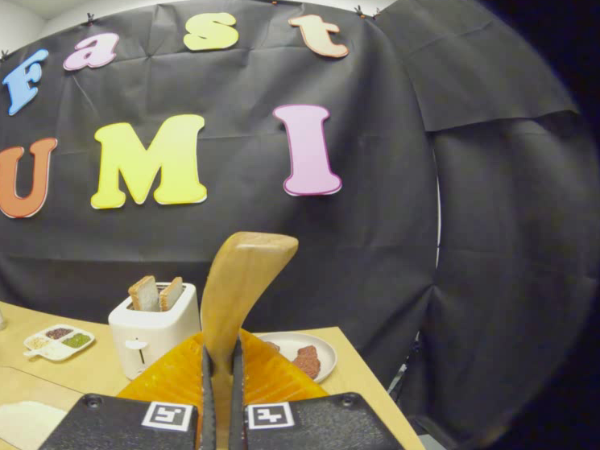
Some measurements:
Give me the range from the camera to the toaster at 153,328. Roughly 30.3 centimetres.
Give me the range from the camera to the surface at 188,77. Roughly 61.9 centimetres.
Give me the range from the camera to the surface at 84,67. Roughly 49.7 centimetres.
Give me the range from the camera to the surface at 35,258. Roughly 47.5 centimetres.
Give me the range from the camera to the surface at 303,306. Roughly 71.9 centimetres.
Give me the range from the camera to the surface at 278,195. Roughly 66.8 centimetres.
